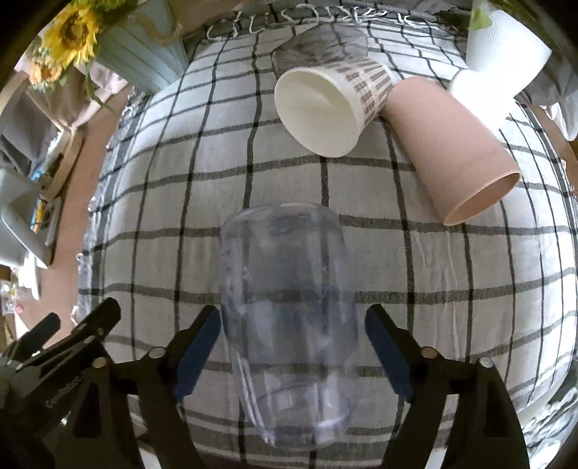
- Which has the lower depth value, pixel (396,376) or pixel (165,404)?
- pixel (165,404)
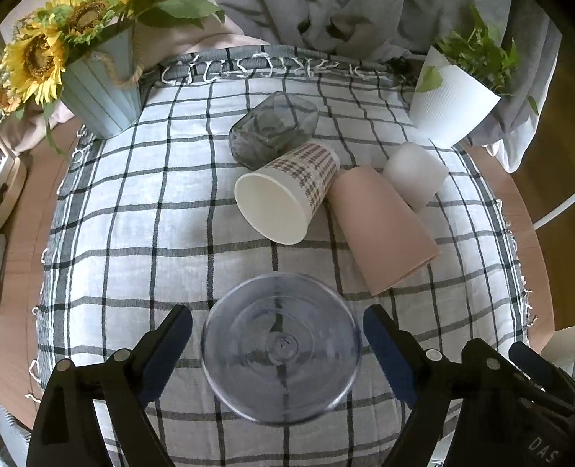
- Which has the lower depth value, pixel (190,185) or pixel (320,84)?
- pixel (190,185)
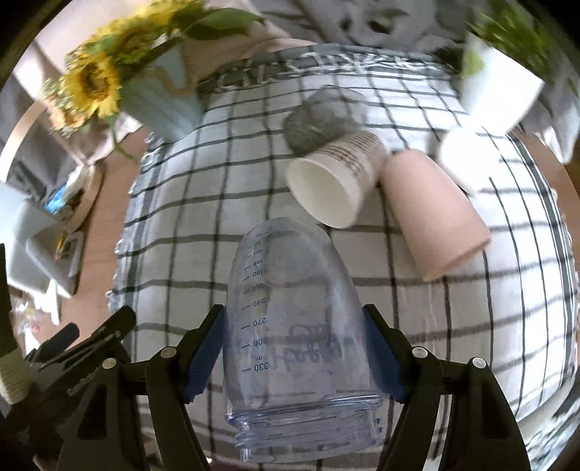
- Which has the lower depth value, pixel (234,120) or pixel (255,162)?
- pixel (255,162)
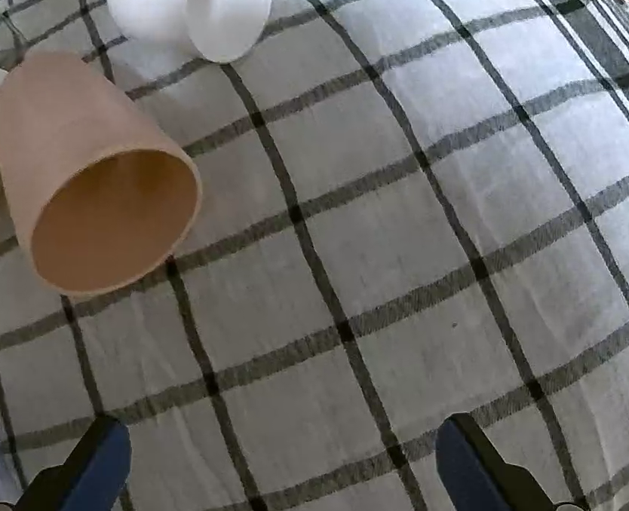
- Which has the lower depth value, pixel (519,26) or pixel (332,326)?
- pixel (332,326)
